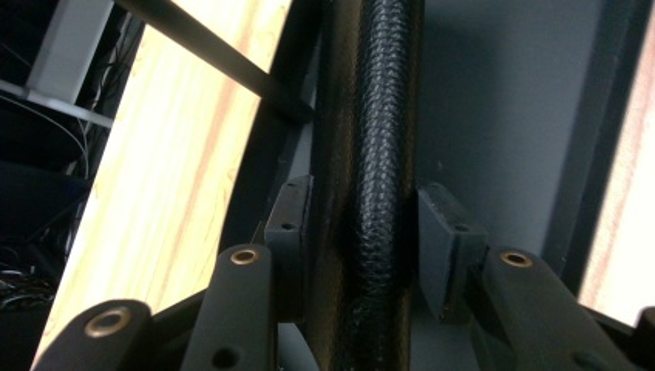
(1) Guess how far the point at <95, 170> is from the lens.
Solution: 149.9 cm
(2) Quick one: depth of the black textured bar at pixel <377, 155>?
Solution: 9.5 cm
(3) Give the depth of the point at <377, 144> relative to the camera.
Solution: 9.5 cm
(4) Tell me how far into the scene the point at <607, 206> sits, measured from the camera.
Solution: 12.8 cm
